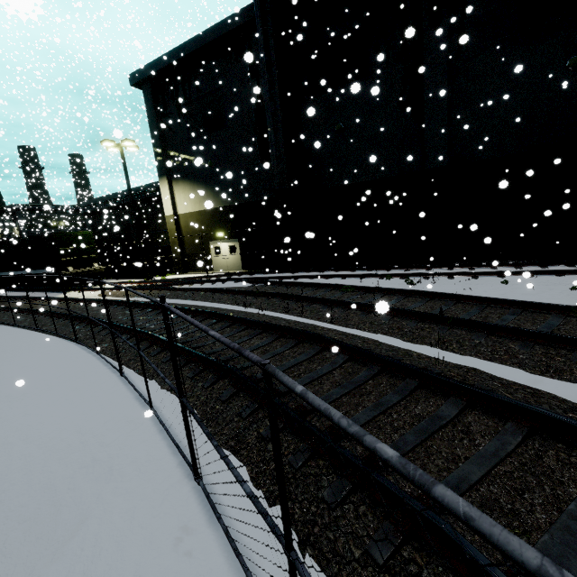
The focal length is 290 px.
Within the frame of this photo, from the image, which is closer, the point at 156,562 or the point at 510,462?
the point at 156,562

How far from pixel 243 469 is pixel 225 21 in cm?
2356

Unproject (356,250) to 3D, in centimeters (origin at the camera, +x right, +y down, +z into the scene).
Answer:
(163, -92, 689)

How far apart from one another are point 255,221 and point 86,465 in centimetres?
1863

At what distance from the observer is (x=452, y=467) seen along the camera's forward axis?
9.87 feet

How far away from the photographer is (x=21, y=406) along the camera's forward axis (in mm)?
5410

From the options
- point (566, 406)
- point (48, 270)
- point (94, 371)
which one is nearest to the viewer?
point (566, 406)

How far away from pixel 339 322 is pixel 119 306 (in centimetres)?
1033

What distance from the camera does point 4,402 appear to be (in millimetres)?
5625

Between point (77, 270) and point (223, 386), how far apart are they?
20515 millimetres

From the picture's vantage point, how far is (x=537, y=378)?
179 inches

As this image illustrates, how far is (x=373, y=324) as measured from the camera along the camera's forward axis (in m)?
7.56

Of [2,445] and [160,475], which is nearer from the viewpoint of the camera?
[160,475]

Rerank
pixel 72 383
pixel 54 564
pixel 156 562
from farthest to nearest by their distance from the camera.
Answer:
pixel 72 383
pixel 54 564
pixel 156 562

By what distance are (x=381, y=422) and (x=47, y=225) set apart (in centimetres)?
9003

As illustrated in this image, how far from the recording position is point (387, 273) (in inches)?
514

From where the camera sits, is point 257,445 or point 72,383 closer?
point 257,445

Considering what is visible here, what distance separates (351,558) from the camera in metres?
2.32

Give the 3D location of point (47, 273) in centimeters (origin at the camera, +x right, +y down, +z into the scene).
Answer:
(-1714, -106, 2050)

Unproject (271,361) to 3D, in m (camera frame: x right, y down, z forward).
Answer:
(-0.34, 1.50, 5.96)

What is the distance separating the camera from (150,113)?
22766 mm

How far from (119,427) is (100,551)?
2.01 m

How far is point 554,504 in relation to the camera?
253 cm
